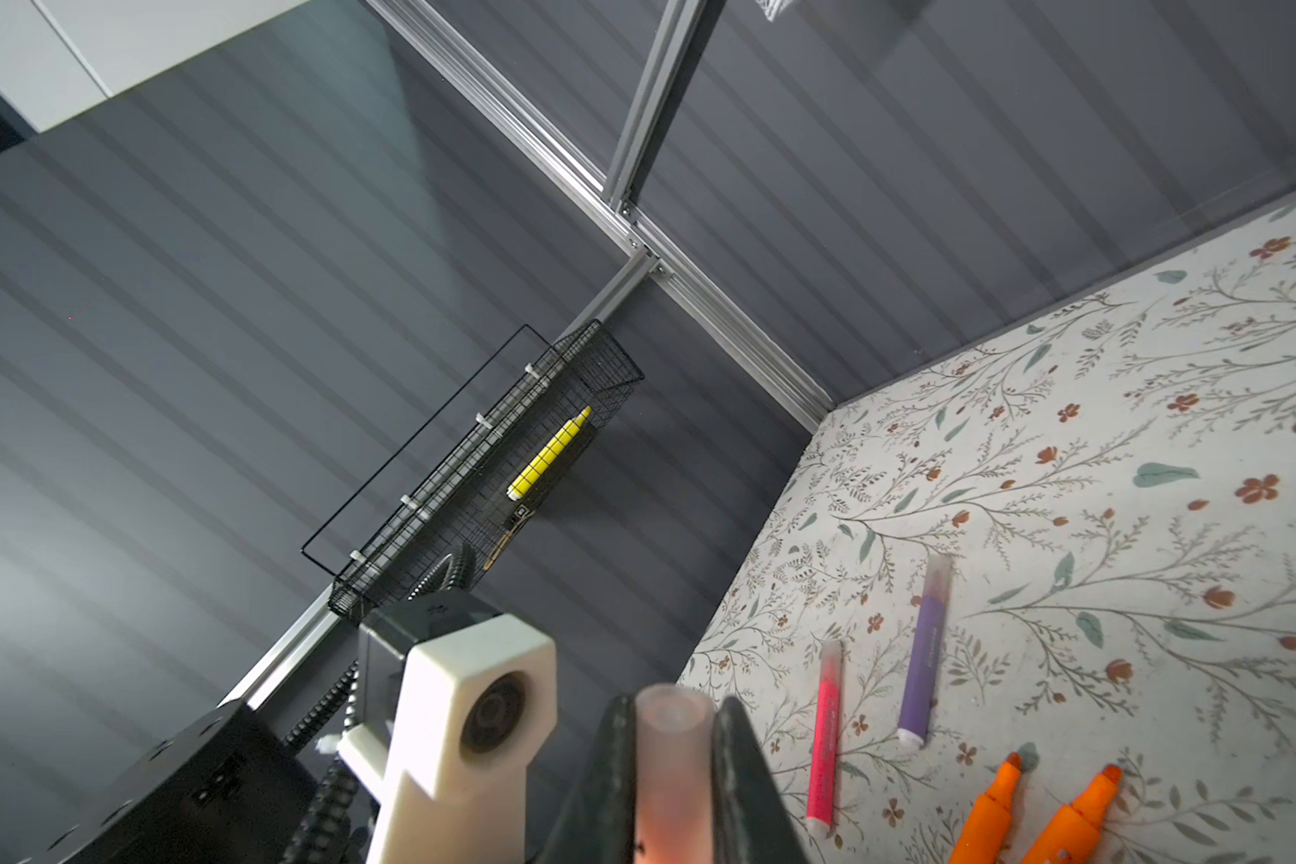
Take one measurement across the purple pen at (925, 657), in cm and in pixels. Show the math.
Physical size ≈ 13.1 cm
Edge pixels: (910, 743), (944, 555)
Size in pixels = sqrt((944 - 910)^2 + (743 - 555)^2) = 191 px
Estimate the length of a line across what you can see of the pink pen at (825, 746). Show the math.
Physical size ≈ 12.8 cm
Edge pixels: (819, 824), (835, 640)
Size in pixels = sqrt((835 - 819)^2 + (824 - 640)^2) = 185 px
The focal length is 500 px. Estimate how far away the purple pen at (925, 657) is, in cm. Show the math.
Distance from the camera = focal length * physical size / size in pixels = 500 * 13.1 / 191 = 34.3 cm
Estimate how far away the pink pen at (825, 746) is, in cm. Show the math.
Distance from the camera = focal length * physical size / size in pixels = 500 * 12.8 / 185 = 34.6 cm
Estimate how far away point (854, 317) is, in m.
0.69
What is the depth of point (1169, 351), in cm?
34.5
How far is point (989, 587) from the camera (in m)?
0.34
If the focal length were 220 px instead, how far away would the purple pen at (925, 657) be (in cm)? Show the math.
Distance from the camera = focal length * physical size / size in pixels = 220 * 13.1 / 191 = 15.1 cm
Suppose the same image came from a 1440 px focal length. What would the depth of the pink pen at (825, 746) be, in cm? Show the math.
Distance from the camera = focal length * physical size / size in pixels = 1440 * 12.8 / 185 = 99.6 cm
